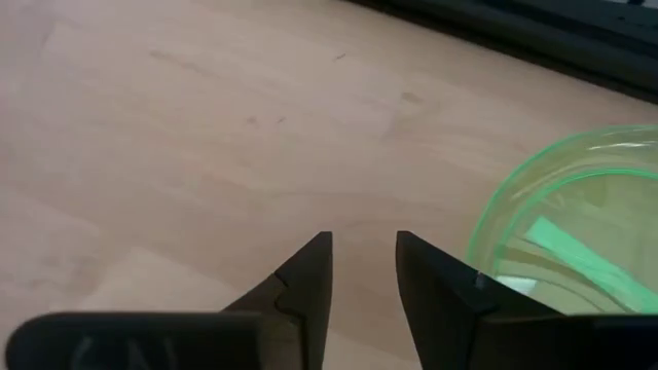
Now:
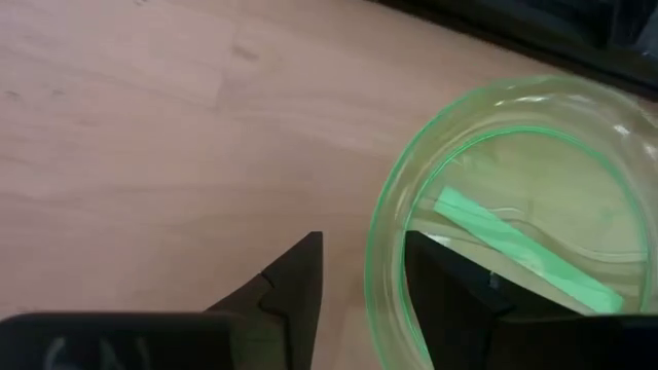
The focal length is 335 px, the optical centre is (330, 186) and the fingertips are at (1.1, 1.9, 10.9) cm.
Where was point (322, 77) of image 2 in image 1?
[471, 119]
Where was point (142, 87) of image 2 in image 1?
[334, 119]
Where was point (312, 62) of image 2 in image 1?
[464, 106]
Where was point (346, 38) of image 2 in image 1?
[494, 89]
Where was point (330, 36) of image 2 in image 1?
[481, 87]
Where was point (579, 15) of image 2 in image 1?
out of view
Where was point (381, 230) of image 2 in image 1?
[477, 250]
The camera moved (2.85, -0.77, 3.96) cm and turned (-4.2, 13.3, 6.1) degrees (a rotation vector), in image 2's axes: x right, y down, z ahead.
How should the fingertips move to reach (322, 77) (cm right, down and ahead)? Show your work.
Match in image 1: (471, 119)
Lens distortion: small
Without the rotation = (471, 119) rotated by (4.2, -13.3, -6.1) degrees = (379, 88)
Disparity in x = 379 - 322 = 57 px
Pixels from centre = 379 - 330 = 49 px
Depth = (focal length · move right - pixels from centre · move ahead) / disparity = (335 · 2.85 - 49 · 3.96) / 57 = (954.75 - 194.04) / 57 = 760.71 / 57 = 13.3 cm
Right of the camera = (x - centre x) · depth / focal length = (322 - 330) · 13.3 / 335 = -0.3 cm
Down from the camera = (y - centre y) · depth / focal length = (77 - 186) · 13.3 / 335 = -4.3 cm
Offset = (right, down, depth) - fingertips = (-0.3, -4.3, 13.3) - (1.1, 1.9, 10.9) = (-1.4, -6.2, 2.4) cm
Between the fingers? no
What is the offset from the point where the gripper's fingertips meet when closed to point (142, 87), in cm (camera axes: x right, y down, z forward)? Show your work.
Match in image 1: (334, 119)
Lens distortion: small
Without the rotation = (334, 119) rotated by (4.2, -13.3, -6.1) degrees = (246, 95)
Disparity in x = 246 - 142 = 104 px
Pixels from centre = 246 - 330 = -84 px
Depth = (focal length · move right - pixels from centre · move ahead) / disparity = (335 · 2.85 - (-84) · 3.96) / 104 = (954.75 - (-332.64)) / 104 = 1287.39 / 104 = 12.4 cm
Right of the camera = (x - centre x) · depth / focal length = (142 - 330) · 12.4 / 335 = -7.0 cm
Down from the camera = (y - centre y) · depth / focal length = (87 - 186) · 12.4 / 335 = -3.7 cm
Offset = (right, down, depth) - fingertips = (-7.0, -3.7, 12.4) - (1.1, 1.9, 10.9) = (-8.1, -5.6, 1.5) cm
Between the fingers? no
